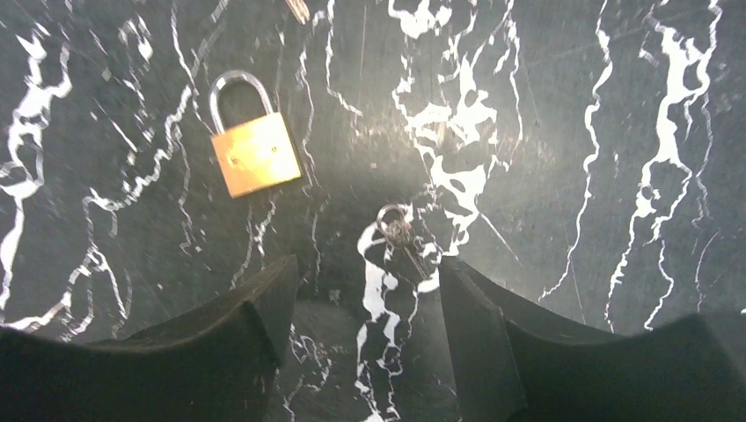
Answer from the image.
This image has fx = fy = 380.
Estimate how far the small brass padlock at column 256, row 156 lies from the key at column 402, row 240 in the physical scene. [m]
0.082

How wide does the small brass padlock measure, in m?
0.037

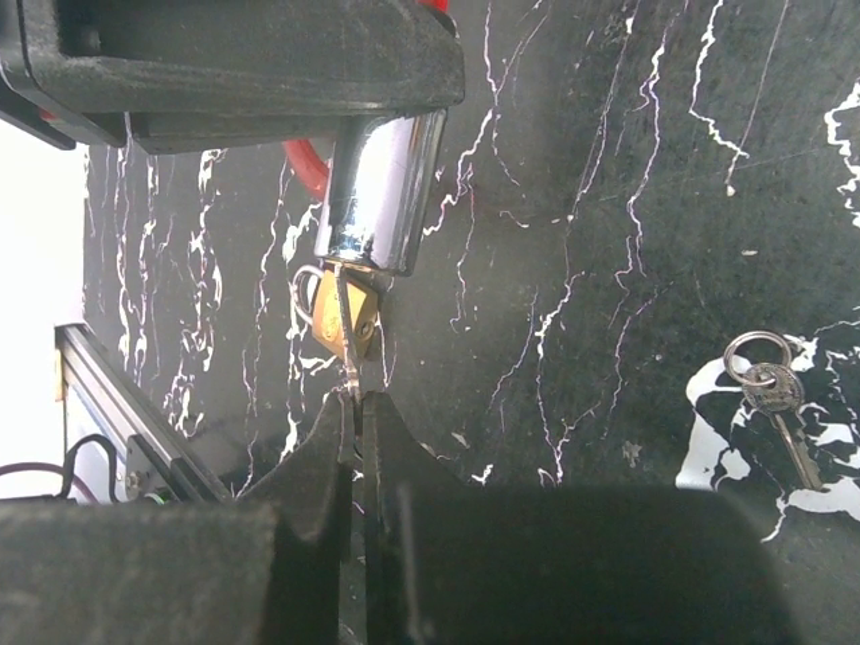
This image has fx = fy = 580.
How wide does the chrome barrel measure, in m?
0.023

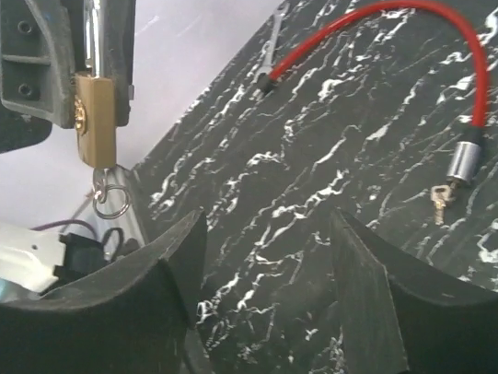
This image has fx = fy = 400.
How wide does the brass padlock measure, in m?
0.015

